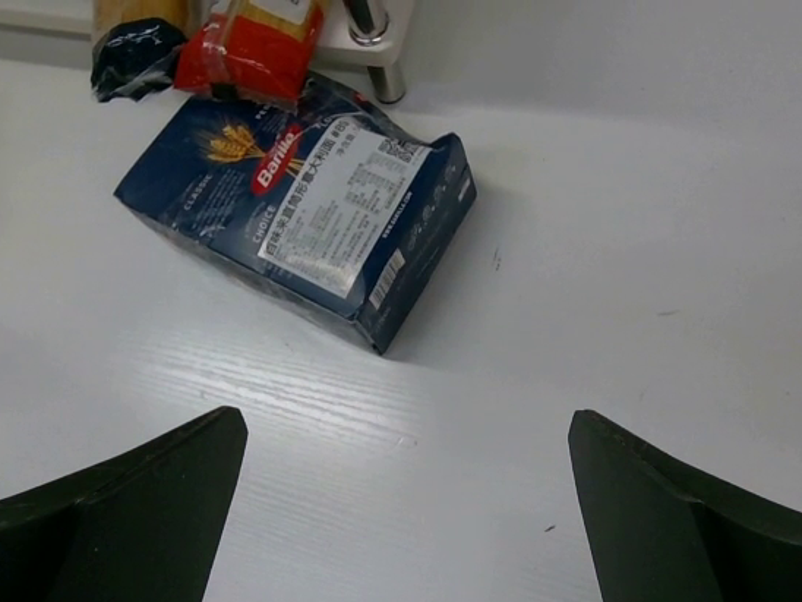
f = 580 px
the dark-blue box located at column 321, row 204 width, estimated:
0.21m.
